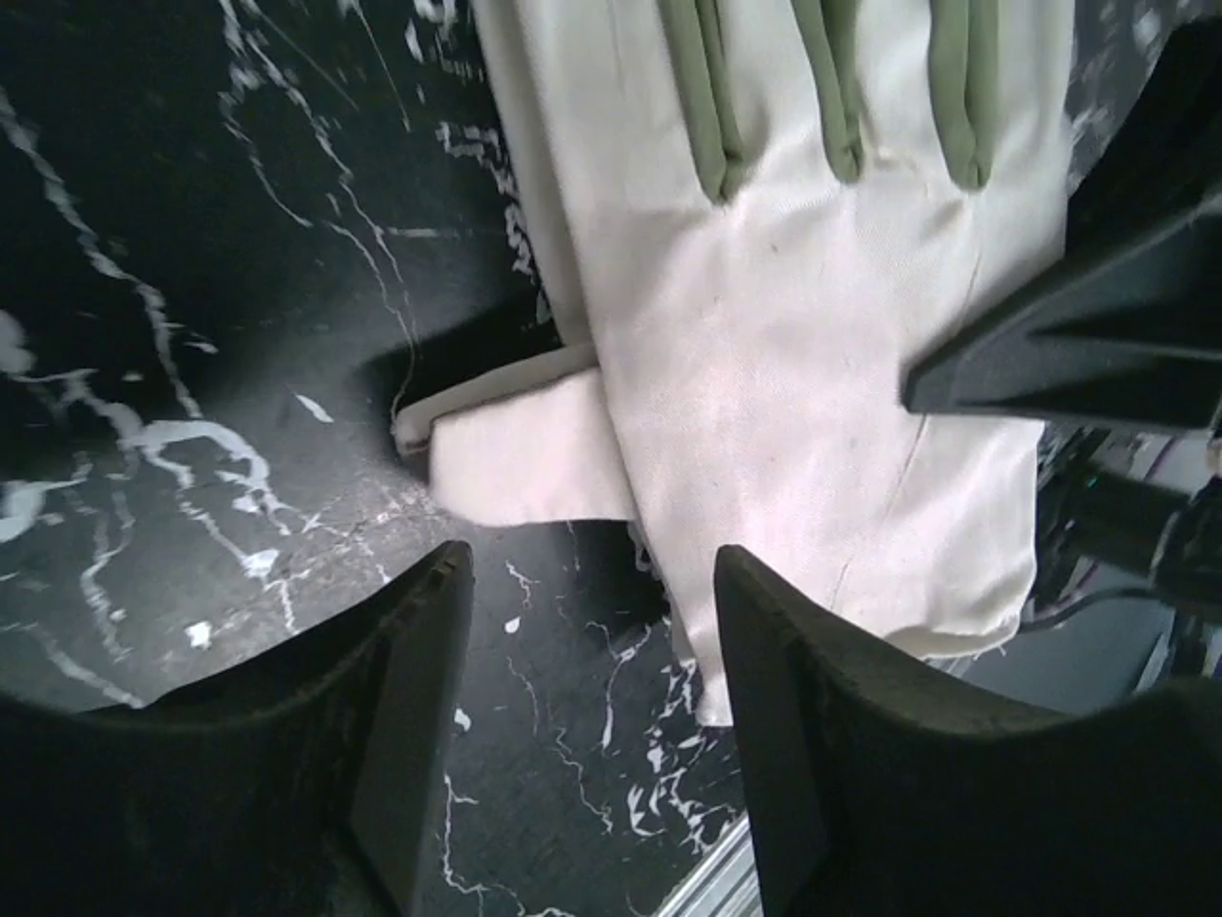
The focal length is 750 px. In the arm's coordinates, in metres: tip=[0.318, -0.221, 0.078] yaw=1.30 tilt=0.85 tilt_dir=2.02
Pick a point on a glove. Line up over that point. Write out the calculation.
Glove: at (804, 186)
Spot straight below the gripper: (451, 479)
Offset right in the picture ≈ 0.084 m
Offset up in the picture ≈ 0.070 m
Picture right, in the arm's axes = (cos(yaw), sin(yaw)) = (cos(1.30), sin(1.30)) = (0.267, 0.964)
Picture up, in the arm's axes = (-sin(yaw), cos(yaw)) = (-0.964, 0.267)
Move = offset right × picture right + offset up × picture up = 0.084 × (0.267, 0.964) + 0.070 × (-0.964, 0.267) = (-0.045, 0.100) m
Target = tip + move = (0.318, -0.221) + (-0.045, 0.100) = (0.273, -0.121) m
Length of the move = √((-0.045)² + 0.100²) = 0.110 m
Lined up already (within 0.02 m)? 0.110 ≥ 0.02, so no
